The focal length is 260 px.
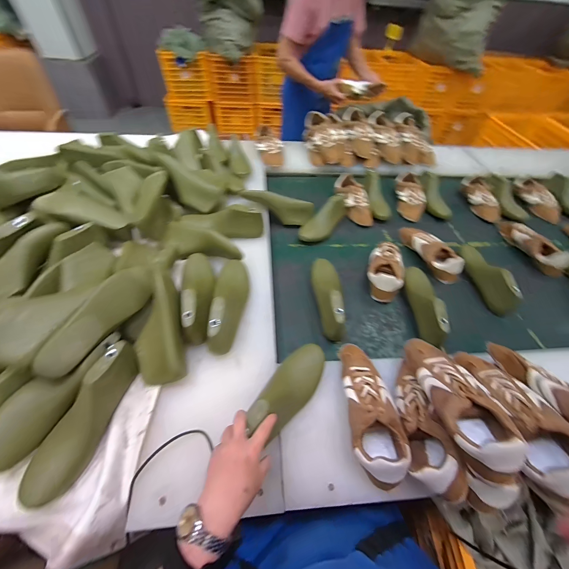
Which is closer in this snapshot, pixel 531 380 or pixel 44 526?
pixel 44 526

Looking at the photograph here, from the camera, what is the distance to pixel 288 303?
0.71 metres

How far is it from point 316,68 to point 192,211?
1.17 m

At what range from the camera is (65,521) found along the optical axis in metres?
0.40

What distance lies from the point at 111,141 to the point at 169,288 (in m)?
0.87

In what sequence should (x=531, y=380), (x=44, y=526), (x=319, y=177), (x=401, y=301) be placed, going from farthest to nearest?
(x=319, y=177)
(x=401, y=301)
(x=531, y=380)
(x=44, y=526)

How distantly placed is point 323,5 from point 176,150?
89.0 centimetres

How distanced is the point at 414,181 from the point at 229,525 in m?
1.17

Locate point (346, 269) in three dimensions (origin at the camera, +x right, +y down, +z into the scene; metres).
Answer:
(0.191, -0.047, 0.808)

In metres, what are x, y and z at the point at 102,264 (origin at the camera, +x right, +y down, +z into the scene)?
(-0.439, -0.048, 0.628)

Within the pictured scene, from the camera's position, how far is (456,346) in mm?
754

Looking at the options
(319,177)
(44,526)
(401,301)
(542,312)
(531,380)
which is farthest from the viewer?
(319,177)

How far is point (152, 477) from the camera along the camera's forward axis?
0.43 meters

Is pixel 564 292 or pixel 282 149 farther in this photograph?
pixel 282 149

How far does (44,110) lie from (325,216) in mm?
1958

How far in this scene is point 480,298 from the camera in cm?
79.8

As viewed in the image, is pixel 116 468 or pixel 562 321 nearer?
pixel 116 468

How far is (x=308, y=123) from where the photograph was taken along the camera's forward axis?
1.12 meters

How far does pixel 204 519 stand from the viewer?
294 mm

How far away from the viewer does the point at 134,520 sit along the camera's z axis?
0.40 meters

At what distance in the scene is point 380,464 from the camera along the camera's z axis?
404mm

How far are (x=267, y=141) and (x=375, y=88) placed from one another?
0.71 m

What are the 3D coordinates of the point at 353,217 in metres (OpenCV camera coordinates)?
(0.249, -0.242, 0.943)
